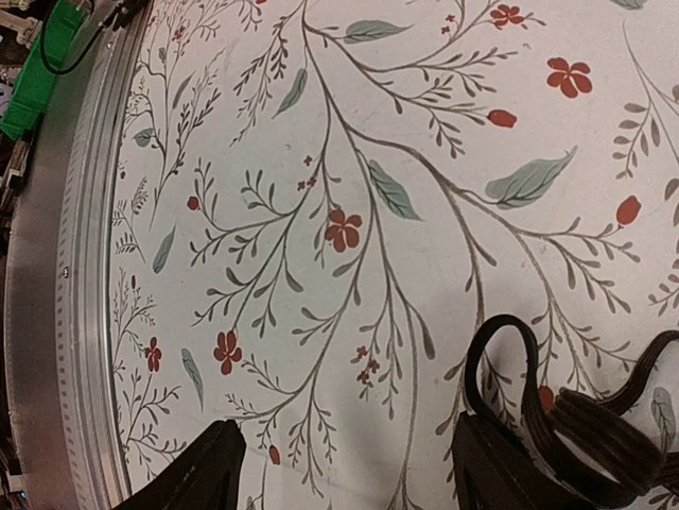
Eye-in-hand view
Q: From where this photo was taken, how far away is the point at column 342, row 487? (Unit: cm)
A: Around 11.1 cm.
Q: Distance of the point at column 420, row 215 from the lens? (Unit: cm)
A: Close to 11.4 cm.
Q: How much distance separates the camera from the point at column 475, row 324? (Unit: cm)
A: Around 10.0 cm.
